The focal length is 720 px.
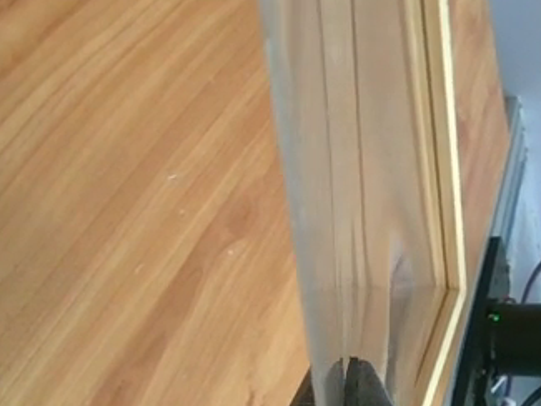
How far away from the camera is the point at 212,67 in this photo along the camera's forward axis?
25.6 cm

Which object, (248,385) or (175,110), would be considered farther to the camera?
(248,385)

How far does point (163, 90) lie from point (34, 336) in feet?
0.291

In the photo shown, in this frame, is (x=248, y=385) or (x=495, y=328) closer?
(x=248, y=385)

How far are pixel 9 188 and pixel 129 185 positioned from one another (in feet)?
0.138

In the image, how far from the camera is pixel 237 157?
26.7 centimetres

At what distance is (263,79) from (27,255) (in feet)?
0.441

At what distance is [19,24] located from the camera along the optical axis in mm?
184

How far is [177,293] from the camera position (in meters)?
0.232

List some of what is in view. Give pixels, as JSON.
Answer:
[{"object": "thin clear pane", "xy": [305, 215]}, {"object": "frame rail", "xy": [388, 82]}]

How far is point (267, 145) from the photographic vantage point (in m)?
0.288

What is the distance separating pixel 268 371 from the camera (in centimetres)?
27.9

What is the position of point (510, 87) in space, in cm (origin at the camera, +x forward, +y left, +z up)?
(78.7, -26.5, 12.7)

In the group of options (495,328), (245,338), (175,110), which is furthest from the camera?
(495,328)

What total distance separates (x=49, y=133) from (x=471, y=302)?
0.461 m

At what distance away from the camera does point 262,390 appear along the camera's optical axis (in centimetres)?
27.4

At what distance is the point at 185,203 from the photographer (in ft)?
0.782

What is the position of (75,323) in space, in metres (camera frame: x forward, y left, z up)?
(0.193, 0.051, -0.032)
